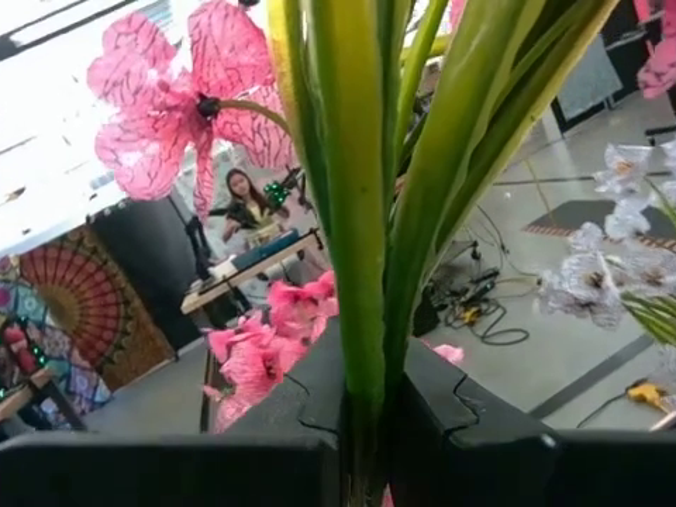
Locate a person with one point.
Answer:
(241, 190)

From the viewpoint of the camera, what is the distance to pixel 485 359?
2310mm

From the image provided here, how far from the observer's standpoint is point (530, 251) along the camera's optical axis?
126.82 inches

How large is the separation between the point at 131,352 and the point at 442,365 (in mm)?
5466

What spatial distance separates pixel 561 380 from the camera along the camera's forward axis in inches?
75.71

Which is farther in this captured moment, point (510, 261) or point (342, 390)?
point (510, 261)

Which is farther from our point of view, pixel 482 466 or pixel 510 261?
pixel 510 261

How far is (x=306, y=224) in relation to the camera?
301.7cm

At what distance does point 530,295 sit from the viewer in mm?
2684

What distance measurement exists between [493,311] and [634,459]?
282.0 centimetres

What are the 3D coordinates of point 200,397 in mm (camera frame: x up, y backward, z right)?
(-1169, -3630, -1115)

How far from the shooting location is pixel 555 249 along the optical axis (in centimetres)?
304.3

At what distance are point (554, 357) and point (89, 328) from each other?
4.529 meters

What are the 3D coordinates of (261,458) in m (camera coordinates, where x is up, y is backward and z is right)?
(-0.016, -0.035, -0.006)

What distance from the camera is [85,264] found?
474.1cm

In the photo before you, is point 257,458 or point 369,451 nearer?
point 257,458

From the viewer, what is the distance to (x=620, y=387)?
1.744 meters

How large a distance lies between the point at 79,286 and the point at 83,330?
47.0cm
